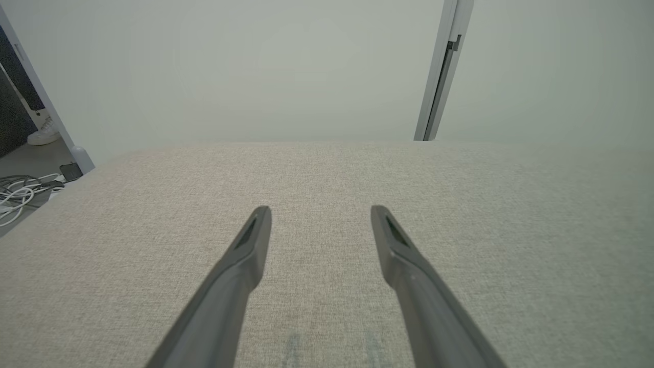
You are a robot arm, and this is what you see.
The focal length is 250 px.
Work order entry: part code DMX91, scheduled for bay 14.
Prompt: Does the shoe at (43, 134) lie beyond 50 cm of the camera? Answer yes or no.
Response: yes

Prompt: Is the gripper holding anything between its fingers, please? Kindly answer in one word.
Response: No

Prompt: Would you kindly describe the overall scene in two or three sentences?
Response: Two grey gripper fingers reach forward over a wide, beige, fabric-textured surface. Behind it is a plain pale wall or partition with a metallic vertical strip. At the left edge, part of the floor is visible with tangled cables and someone's footwear in the background.

Prompt: Along the viewing direction, how far away is the spot at pixel (497, 283) in cm? Tell me briefly.
Response: Maybe 18.5 cm.

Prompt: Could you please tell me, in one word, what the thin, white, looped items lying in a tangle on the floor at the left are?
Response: Cables

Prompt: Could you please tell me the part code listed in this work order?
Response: The part code is DMX91.

Prompt: Check whether the distance from the camera to the spot at pixel (170, 102) exceeds 90 cm. Answer yes or no.
Response: no

